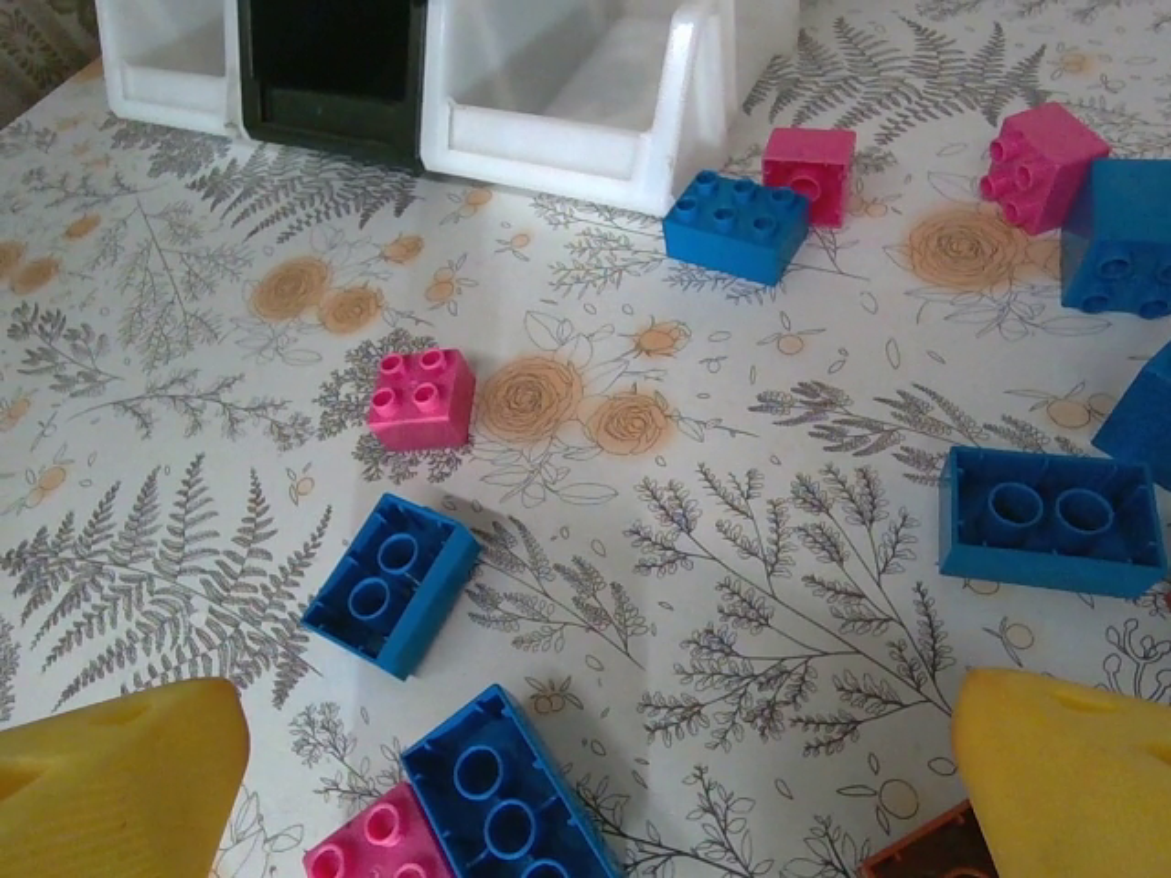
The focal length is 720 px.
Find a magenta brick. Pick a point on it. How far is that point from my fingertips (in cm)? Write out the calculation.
Where the fingertips would meet: at (599, 710), depth ≈ 9.3 cm
Magenta brick: at (1043, 154), depth ≈ 24.0 cm
Ahead = object depth - fingertip depth = 24.0 - 9.3 = 14.7 cm
Right of the fingertips ≈ 15.3 cm
Down from the fingertips ≈ -13.2 cm
Total distance = √(ahead² + right² + down²) = √(14.7² + 15.3² + (-13.2)²) = 25.0 cm
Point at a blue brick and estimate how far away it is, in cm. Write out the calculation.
Location: (392, 589)
Opposite edges: (352, 652), (437, 514)
Size in pixels = √((437 - 352)² + (652 - 514)²) = 162 px
True size ≈ 4.8 cm
Depth = focal length × true size / size in pixels = 720 × 4.8 / 162 = 21.3 cm
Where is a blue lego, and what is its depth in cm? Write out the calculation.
Location: (738, 227)
Opposite edges: (674, 207), (801, 243)
Size in pixels = √((801 - 674)² + (243 - 207)²) = 132 px
True size ≈ 5.0 cm
Depth = focal length × true size / size in pixels = 720 × 5.0 / 132 = 27.3 cm
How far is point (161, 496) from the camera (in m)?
0.28
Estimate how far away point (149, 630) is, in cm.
25.1
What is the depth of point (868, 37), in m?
0.35
